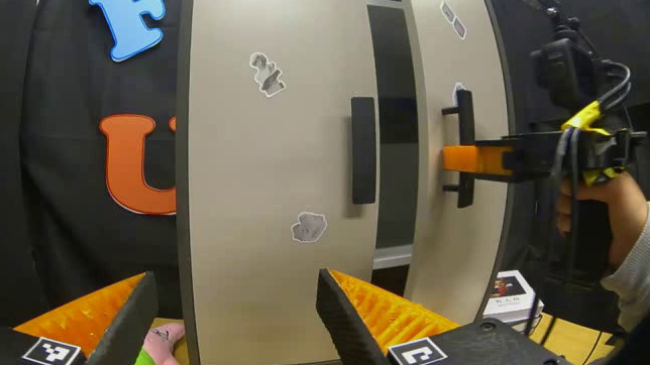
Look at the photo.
<question>Camera distance of the pale shoe cabinet at pixel (259, 73)? Measure in m. Return JSON.</question>
<answer>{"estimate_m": 0.371}</answer>
<question>What's the camera's distance to the black vertical handle at pixel (361, 150)? Measure in m. Return JSON.</question>
<answer>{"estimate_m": 0.384}</answer>
<question>how far is point (346, 220) from point (377, 146) in real life
Measure in m. Return JSON.</question>
<answer>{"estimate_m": 0.115}</answer>
<question>Point (343, 29) — depth? Measure in m. Return JSON.</question>
<answer>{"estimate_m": 0.393}</answer>
<question>Work out how far point (377, 146) is from the camera's viewpoint. Measure in m. Return JSON.</question>
<answer>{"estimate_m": 0.395}</answer>
<question>Estimate the distance between the camera and point (343, 200). Measure in m. Return JSON.</question>
<answer>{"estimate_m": 0.419}</answer>
